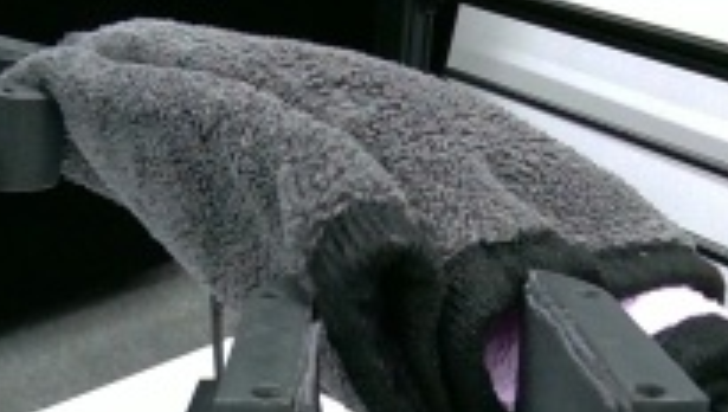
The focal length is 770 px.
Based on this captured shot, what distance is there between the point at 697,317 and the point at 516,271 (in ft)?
0.089

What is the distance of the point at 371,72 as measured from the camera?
0.516 feet

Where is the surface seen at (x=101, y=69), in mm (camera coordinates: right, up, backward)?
(-57, 29, -171)

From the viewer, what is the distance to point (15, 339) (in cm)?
155.9

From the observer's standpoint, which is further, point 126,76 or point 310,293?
point 126,76

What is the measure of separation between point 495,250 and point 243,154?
0.058m

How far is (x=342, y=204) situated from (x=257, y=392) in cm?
5.8

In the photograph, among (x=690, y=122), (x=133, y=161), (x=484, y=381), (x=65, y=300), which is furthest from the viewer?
(x=65, y=300)

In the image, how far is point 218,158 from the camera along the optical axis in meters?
0.151

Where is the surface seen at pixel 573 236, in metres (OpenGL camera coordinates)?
(0.032, -0.005, -0.119)

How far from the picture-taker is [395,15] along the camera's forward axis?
1472 millimetres

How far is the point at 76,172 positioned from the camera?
18.5 centimetres

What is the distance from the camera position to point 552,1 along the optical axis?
1239 mm

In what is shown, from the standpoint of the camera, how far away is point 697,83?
1.377 metres

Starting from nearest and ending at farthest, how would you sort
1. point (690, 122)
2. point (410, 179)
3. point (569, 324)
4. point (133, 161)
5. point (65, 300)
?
point (569, 324)
point (410, 179)
point (133, 161)
point (690, 122)
point (65, 300)

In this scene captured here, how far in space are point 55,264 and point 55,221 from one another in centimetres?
9.6

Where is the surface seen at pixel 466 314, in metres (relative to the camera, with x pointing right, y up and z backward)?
(0.015, -0.016, -0.113)

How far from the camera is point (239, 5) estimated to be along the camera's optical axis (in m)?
1.439

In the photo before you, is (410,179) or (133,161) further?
(133,161)

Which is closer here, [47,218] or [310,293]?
[310,293]

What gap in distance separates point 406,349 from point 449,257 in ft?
0.056

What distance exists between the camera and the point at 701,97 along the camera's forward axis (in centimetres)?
137.5
